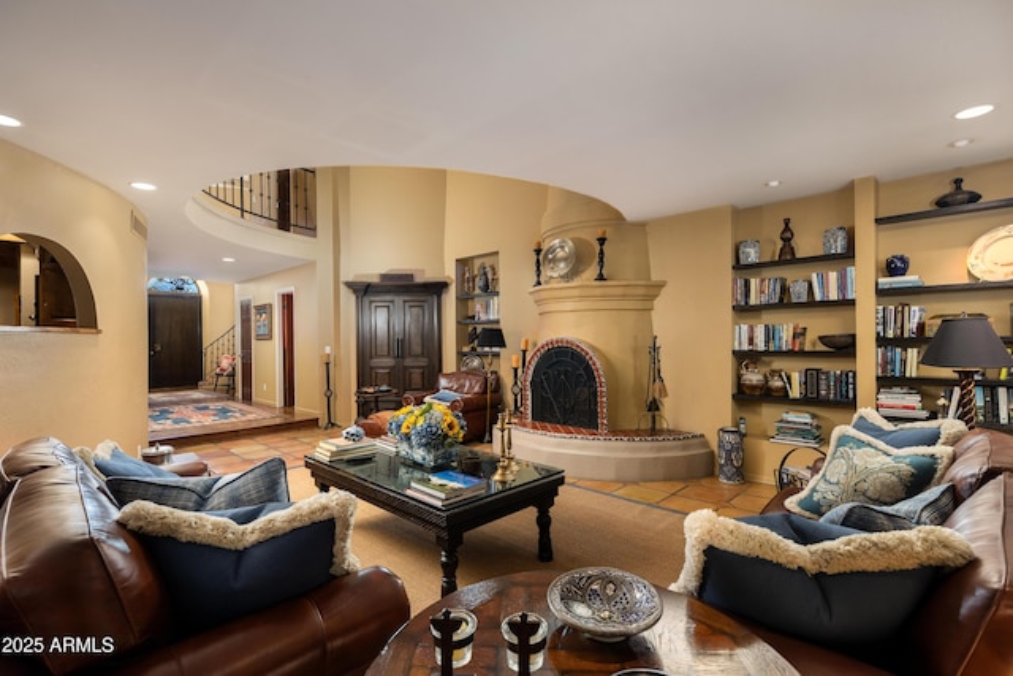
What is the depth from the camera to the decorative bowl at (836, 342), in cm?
382.8
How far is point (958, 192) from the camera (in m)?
3.41
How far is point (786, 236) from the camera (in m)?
4.14
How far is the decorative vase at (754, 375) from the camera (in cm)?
426.6
